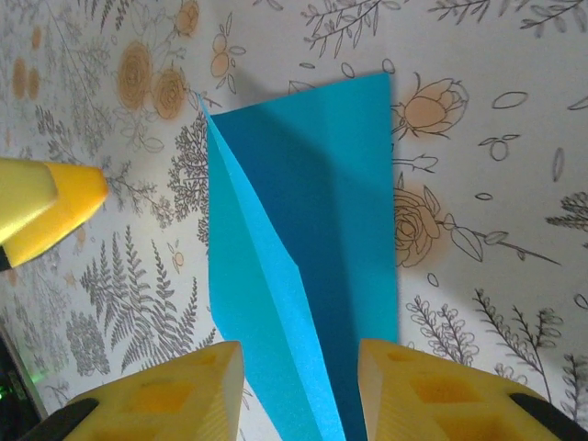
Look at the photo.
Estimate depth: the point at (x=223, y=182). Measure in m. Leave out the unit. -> 0.171
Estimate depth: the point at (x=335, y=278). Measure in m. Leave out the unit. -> 0.129
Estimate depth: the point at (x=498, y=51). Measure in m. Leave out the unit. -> 0.100
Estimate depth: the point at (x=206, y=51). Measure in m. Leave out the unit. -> 0.176
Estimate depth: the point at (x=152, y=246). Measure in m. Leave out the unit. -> 0.212
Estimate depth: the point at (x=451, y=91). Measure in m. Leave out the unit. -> 0.108
